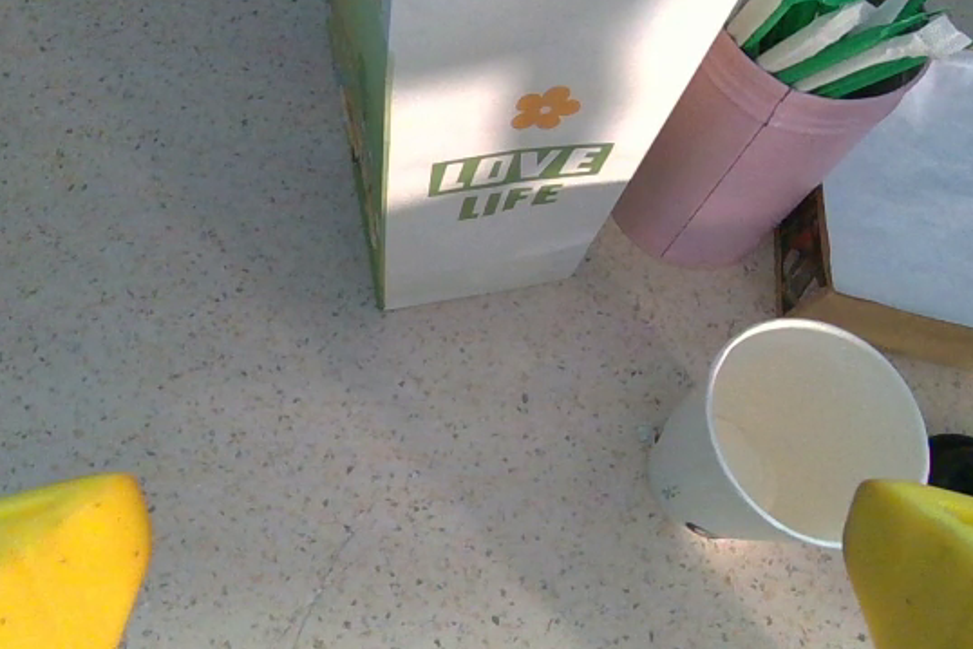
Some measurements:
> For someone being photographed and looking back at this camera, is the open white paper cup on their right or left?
left
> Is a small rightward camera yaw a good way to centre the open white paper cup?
yes
